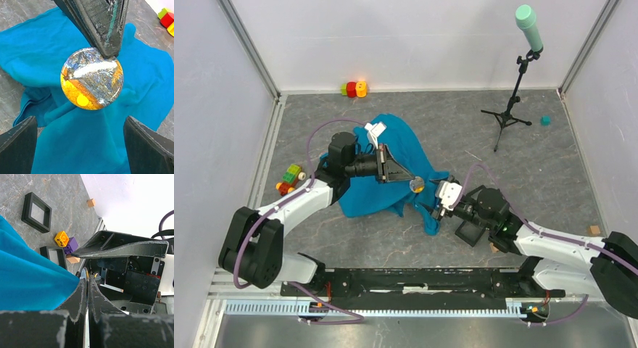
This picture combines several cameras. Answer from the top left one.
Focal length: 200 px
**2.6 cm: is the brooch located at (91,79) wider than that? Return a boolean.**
true

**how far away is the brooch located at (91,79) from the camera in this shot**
The brooch located at (91,79) sits about 5.3 in away.

